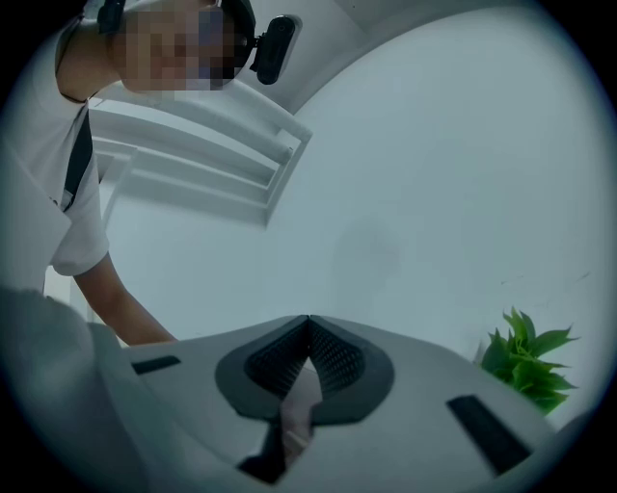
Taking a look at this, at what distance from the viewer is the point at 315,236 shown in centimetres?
50.2

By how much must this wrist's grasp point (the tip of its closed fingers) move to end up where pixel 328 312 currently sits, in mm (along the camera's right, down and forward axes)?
(70, 146, 313)

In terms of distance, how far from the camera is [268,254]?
691 millimetres

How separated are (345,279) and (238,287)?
0.486 metres

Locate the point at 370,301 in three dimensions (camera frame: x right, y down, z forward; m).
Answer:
(0.161, 0.140, 0.342)

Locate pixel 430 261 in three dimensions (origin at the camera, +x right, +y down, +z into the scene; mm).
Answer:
(266, 31, 261)

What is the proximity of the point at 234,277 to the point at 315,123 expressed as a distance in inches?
33.69

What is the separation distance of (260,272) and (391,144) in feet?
2.436

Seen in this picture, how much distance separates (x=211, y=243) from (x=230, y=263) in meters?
0.125

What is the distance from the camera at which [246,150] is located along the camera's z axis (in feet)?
2.065

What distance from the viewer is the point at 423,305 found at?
0.257 metres

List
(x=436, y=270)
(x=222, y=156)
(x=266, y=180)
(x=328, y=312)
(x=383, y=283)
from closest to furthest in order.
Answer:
1. (x=436, y=270)
2. (x=383, y=283)
3. (x=328, y=312)
4. (x=222, y=156)
5. (x=266, y=180)

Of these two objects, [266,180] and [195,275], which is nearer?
[195,275]

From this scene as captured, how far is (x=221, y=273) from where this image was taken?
1.906ft

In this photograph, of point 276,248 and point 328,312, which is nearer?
point 328,312

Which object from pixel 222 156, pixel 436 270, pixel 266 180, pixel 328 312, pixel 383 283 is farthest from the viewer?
pixel 266 180

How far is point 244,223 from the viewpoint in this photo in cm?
69.3

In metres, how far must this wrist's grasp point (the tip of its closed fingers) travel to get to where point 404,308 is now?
0.304

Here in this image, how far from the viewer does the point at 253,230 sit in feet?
2.358

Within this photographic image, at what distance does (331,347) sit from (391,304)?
0.996 feet

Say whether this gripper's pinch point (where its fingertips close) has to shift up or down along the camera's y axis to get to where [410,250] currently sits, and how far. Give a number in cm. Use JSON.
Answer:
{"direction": "up", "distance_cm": 4.5}

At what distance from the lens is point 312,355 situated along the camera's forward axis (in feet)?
0.318

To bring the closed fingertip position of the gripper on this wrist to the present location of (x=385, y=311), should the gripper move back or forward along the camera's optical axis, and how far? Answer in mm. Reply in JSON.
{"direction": "forward", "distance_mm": 207}

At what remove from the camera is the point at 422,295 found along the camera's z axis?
0.861 feet

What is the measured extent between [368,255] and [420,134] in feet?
1.229

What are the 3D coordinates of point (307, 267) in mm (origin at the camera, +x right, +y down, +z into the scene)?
(-2, 70, 509)
